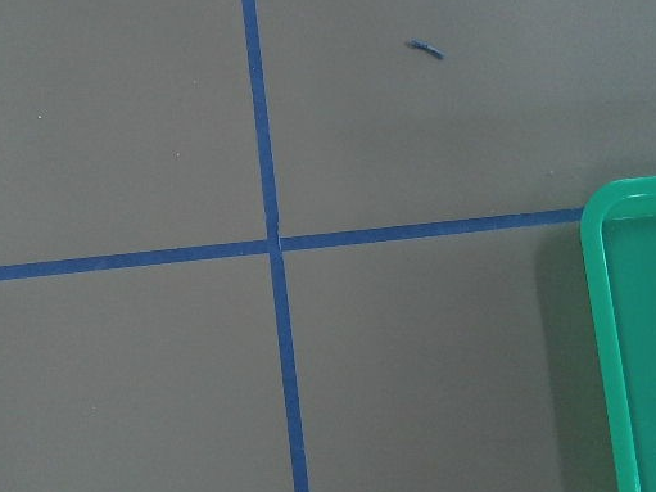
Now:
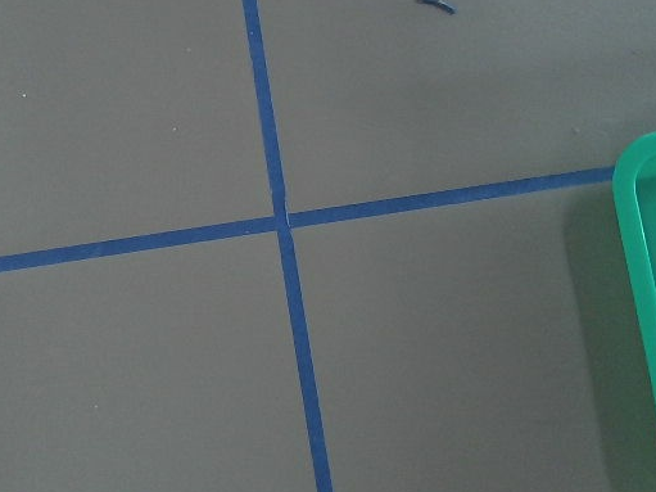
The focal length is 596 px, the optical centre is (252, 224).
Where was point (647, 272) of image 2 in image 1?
[607, 309]
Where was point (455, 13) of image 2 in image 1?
[443, 59]
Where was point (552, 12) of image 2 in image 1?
[533, 61]
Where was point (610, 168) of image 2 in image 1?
[579, 210]
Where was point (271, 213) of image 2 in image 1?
[264, 237]
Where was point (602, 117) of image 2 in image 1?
[575, 161]
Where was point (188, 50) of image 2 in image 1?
[194, 81]
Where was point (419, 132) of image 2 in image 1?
[404, 168]
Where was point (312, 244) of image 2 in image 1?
[301, 267]
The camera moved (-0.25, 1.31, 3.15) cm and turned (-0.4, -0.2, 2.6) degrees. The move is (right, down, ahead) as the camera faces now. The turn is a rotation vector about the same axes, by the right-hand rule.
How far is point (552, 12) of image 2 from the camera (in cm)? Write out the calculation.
In image 1: (533, 61)
Lens distortion: small
With the camera's turn undone = (533, 61) rotated by (0.4, 0.2, -2.6) degrees = (528, 44)
Disparity in y = 44 - 12 = 32 px
Pixels from centre = 44 - 224 = -180 px
Depth = (focal length × move down - pixels from centre × move ahead) / disparity = (596 × 1.31 - (-180) × 3.15) / 32 = (780.76 - (-567)) / 32 = 1347.76 / 32 = 42.1 cm
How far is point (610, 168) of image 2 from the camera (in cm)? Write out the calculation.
In image 1: (579, 210)
Lens distortion: small
With the camera's turn undone = (579, 210) rotated by (0.4, 0.2, -2.6) degrees = (581, 191)
Disparity in x = 581 - 610 = -29 px
Pixels from centre = 581 - 252 = 329 px
Depth = (focal length × move right - pixels from centre × move ahead) / disparity = (596 × (-0.25) - 329 × 3.15) / (-29) = (-149 - 1036.35) / (-29) = -1185.35 / (-29) = 40.9 cm
